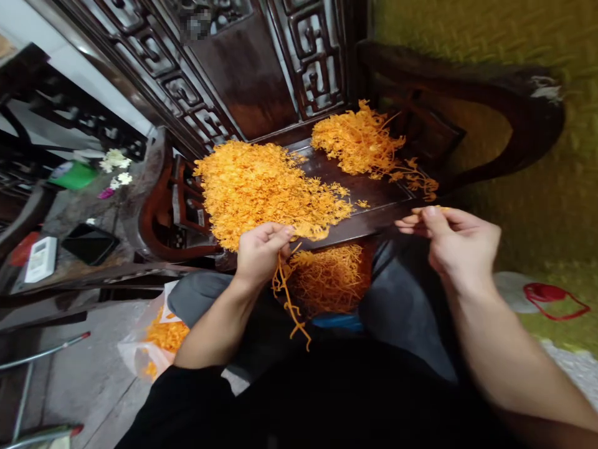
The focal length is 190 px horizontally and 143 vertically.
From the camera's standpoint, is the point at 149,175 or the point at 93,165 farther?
the point at 93,165

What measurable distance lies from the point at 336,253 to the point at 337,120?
48.2cm

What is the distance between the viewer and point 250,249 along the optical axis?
25.4 cm

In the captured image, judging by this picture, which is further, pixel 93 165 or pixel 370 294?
pixel 93 165

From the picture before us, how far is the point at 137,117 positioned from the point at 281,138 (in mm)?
447

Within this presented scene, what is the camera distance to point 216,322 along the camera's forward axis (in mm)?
265

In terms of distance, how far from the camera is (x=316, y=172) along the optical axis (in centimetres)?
75.7

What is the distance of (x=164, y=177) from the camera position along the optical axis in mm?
417

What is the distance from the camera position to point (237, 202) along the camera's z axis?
437 mm

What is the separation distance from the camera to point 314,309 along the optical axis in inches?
23.87

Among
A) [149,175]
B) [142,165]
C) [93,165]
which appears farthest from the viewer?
[93,165]

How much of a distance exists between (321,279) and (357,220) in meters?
0.225

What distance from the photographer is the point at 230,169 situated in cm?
39.8

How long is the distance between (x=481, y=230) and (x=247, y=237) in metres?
0.287

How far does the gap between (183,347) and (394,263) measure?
1.283 feet

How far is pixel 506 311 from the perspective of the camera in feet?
0.810

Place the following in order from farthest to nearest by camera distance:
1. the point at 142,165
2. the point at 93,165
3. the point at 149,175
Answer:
the point at 93,165
the point at 142,165
the point at 149,175

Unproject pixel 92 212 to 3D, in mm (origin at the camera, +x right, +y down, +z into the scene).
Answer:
(-519, -40, 443)

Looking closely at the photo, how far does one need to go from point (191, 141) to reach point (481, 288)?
758mm

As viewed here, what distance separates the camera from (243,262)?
0.835 ft

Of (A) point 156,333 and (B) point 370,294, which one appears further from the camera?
(A) point 156,333

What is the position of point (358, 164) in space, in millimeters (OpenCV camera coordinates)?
(147, -197, 507)

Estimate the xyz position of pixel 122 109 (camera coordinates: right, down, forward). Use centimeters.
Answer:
(-50.9, -43.7, 51.9)
